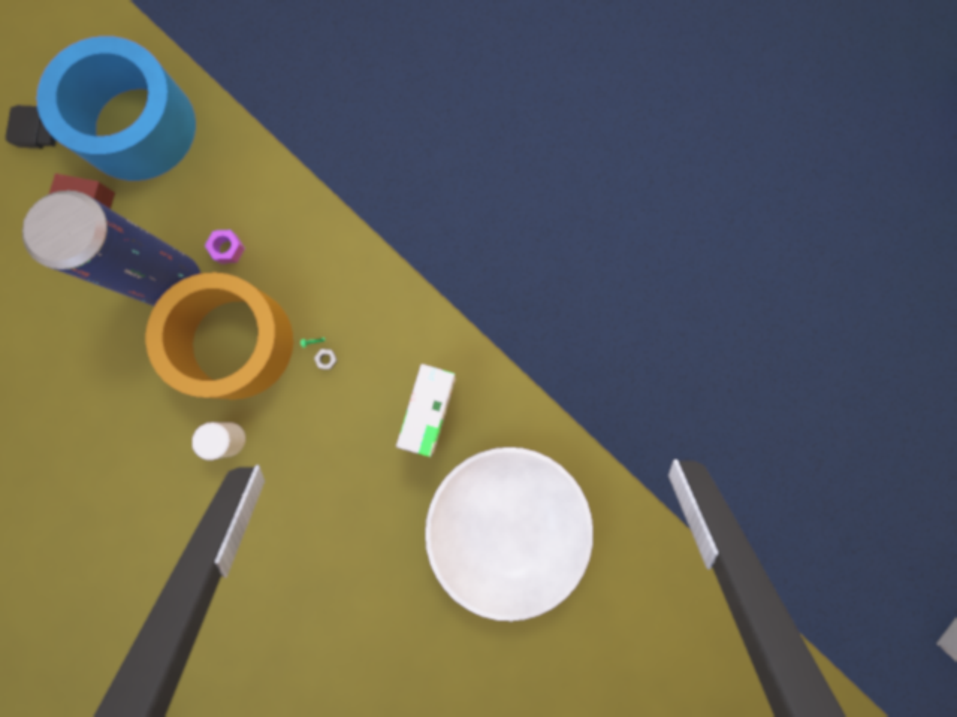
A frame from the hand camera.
How far are the pincers' tips from the bowl at (509, 534) (cm)? Round it. Answer in a sentence.
Answer:
Right now, the bowl at (509, 534) is 34 cm from the gripper tips.
Which would be closer to the fingertips, the box at (426, 411) or the cylinder at (219, 439)? Answer in a sentence.
Answer:
Relative to the fingertips, the closer of the box at (426, 411) and the cylinder at (219, 439) is the box.
The nut at (217, 242): left or right of the hand? Answer in a sentence.
Answer:
For alignment with the nut at (217, 242), the direction of travel is left.
the can at (102, 247) or the roll of tape at (184, 321) closer to fingers
Answer in a sentence.
Answer:
Weighing the can at (102, 247) against the roll of tape at (184, 321), the one closer to the hand is the can.
How far is it, along the gripper's heading, from the fingertips to the nut at (217, 242) (cm)? Round it. Answer in a sentence.
Answer:
The nut at (217, 242) lies ahead of the gripper tips, along the gripper axis, by 35 cm.
Do you know how far the fingertips are from the nut at (319, 359) (cm)? Round it. Answer in a sentence.
Answer:
Right now, the nut at (319, 359) is 36 cm from the gripper tips.
